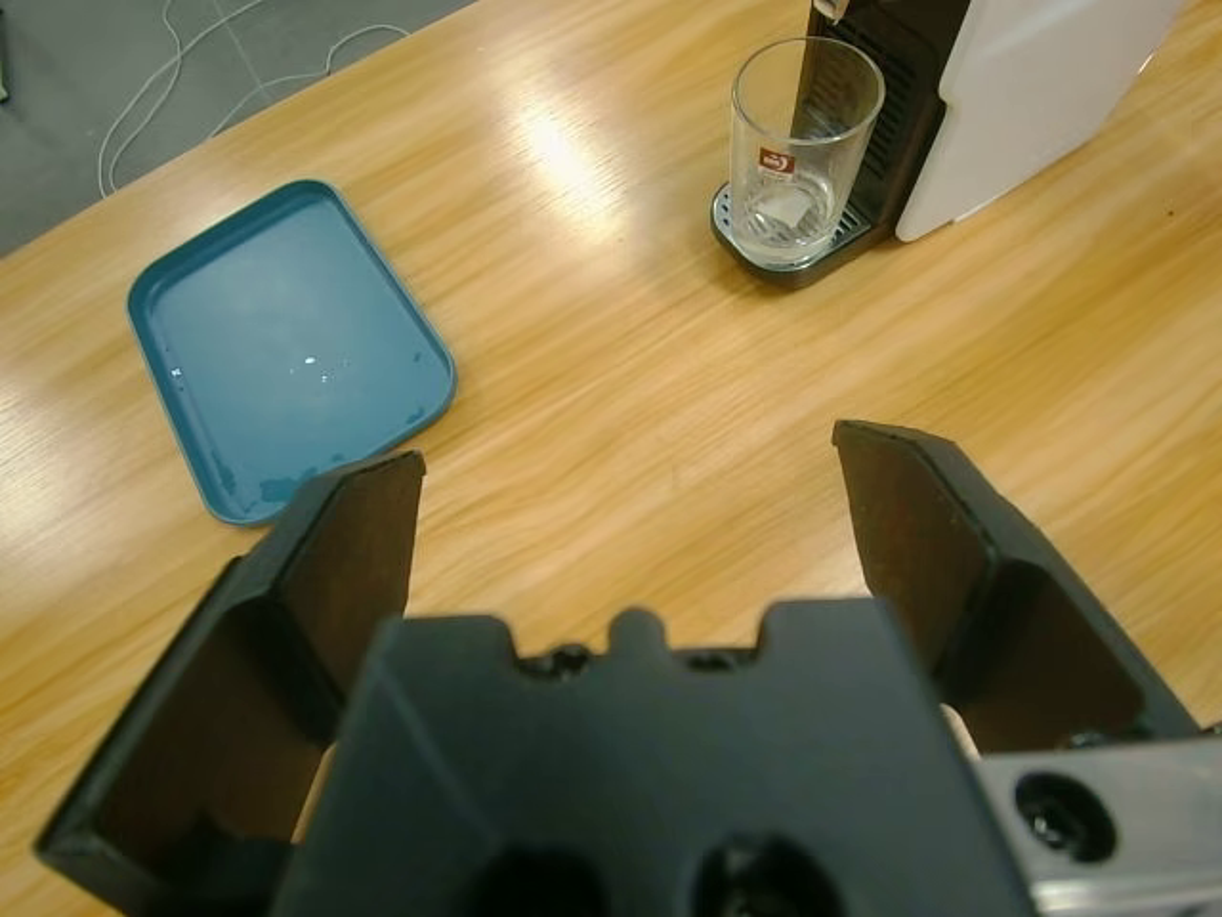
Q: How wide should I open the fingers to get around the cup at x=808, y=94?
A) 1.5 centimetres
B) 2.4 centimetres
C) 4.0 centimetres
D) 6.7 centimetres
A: D) 6.7 centimetres
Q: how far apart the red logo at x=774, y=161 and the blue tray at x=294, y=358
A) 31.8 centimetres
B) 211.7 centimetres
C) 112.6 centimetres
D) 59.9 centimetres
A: A) 31.8 centimetres
